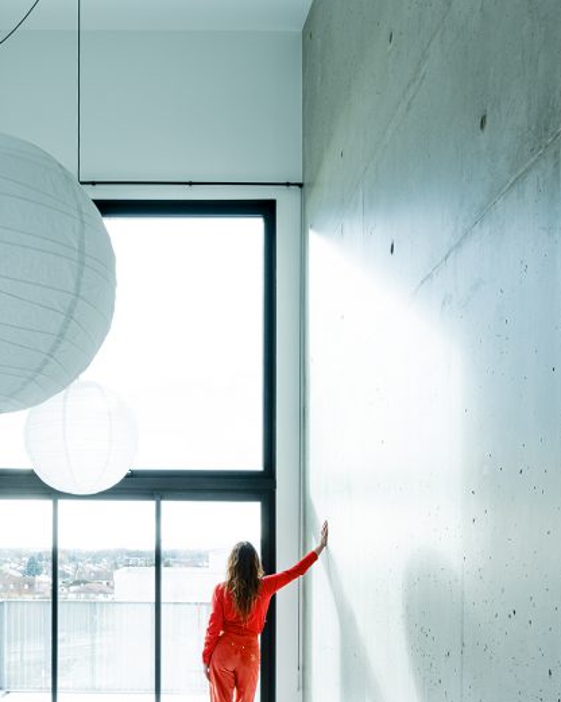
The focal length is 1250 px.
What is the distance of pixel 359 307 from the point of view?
498cm

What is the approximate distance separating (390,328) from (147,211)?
10.7 feet

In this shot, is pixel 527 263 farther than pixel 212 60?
No

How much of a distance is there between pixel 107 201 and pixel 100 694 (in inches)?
110

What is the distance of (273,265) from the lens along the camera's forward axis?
23.6 ft

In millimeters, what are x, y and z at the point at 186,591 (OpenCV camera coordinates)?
(-526, 1347, 7037)

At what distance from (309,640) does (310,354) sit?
151cm

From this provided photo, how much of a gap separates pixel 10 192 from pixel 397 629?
2331 mm

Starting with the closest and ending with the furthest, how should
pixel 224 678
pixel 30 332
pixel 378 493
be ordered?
1. pixel 30 332
2. pixel 378 493
3. pixel 224 678

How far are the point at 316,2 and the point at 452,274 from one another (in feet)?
12.1

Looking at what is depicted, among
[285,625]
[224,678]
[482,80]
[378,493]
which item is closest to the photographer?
[482,80]

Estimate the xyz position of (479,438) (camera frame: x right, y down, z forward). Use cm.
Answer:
(48, 21, 304)

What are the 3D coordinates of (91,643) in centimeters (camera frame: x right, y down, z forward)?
(-106, 164, 704)

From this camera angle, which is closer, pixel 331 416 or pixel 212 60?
pixel 331 416

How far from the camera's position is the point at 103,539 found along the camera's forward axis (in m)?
7.06

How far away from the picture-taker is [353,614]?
5.07 meters

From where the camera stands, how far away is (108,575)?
23.1ft

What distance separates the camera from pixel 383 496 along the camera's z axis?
173 inches

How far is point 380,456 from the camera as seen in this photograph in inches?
174

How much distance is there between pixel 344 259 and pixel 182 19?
7.65ft

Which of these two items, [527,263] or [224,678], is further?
[224,678]

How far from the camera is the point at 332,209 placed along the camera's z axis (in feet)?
19.2

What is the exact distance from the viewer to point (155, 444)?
23.3ft
